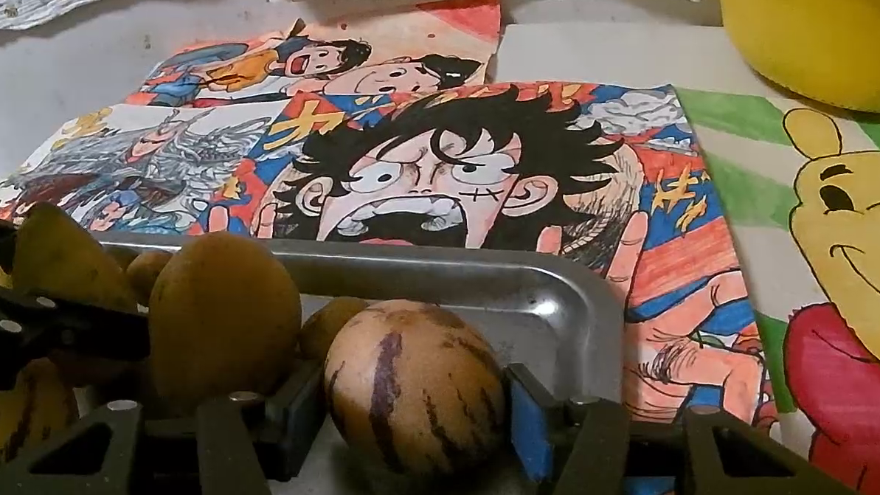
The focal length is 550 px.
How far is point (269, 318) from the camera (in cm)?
16.6
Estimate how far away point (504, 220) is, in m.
0.24
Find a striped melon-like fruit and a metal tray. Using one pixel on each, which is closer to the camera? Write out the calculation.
Striped melon-like fruit: at (411, 379), depth ≈ 11.8 cm
Metal tray: at (546, 313), depth ≈ 19.1 cm
Comparison: 11.8 < 19.1
Answer: striped melon-like fruit
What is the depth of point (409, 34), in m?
0.47
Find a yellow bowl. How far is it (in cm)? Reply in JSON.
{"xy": [846, 40], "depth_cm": 22.3}
